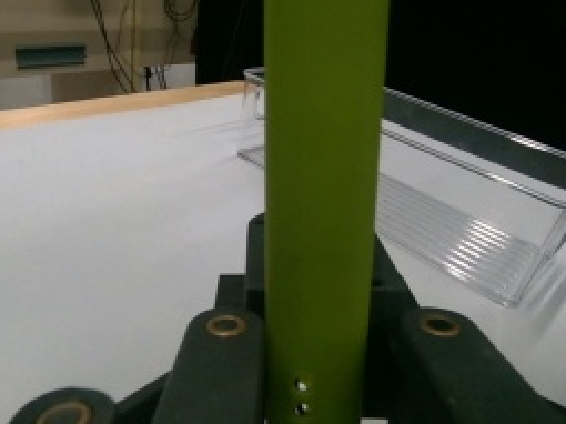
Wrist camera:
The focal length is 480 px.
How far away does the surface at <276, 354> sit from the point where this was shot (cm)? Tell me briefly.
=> Seen from the camera, the surface at <276, 354> lies at a depth of 7.4 cm.
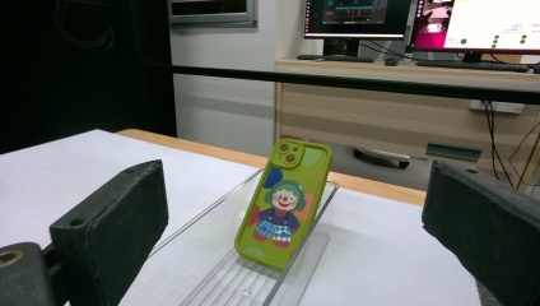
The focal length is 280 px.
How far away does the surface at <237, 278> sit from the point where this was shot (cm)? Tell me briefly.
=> Seen from the camera, the surface at <237, 278> lies at a depth of 27.4 cm.
